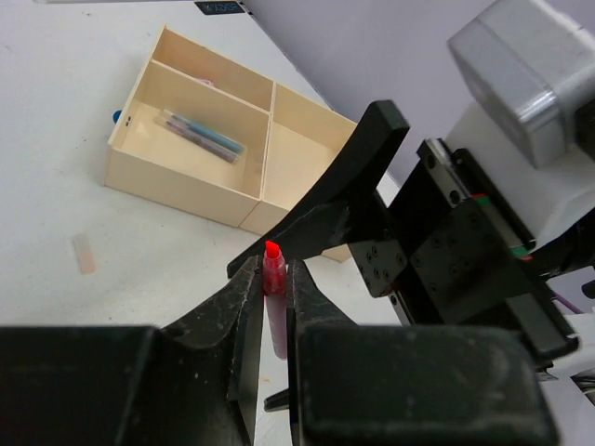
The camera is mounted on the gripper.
The point at <478, 135> or the point at <204, 111>, which one's closer? Reply in plain English.
=> The point at <478, 135> is closer to the camera.
In this picture, how far from the camera is the thin pink pen near <272, 280>? Reply in plain English.
=> Maybe 13.7 cm.
Does the point at <442, 256> appear closer to the camera than the point at <529, 199> in this picture?
=> nope
In the actual world, the point at <442, 256> is how far from the thin pink pen near <272, 280>? Reply in plain English.
=> About 7.4 cm apart.
What's the camera-distance offset of the point at <186, 137> beyond the point at <196, 299>? Reply in plain English.
=> Close to 9.1 cm.
30 cm: is the point at <187, 72> farther than that from the camera?
=> yep
If I drew a straight line from the point at <204, 111> to the point at <478, 135>, how long would it be? Reply in plain English.
=> Best guess: 41.7 cm.
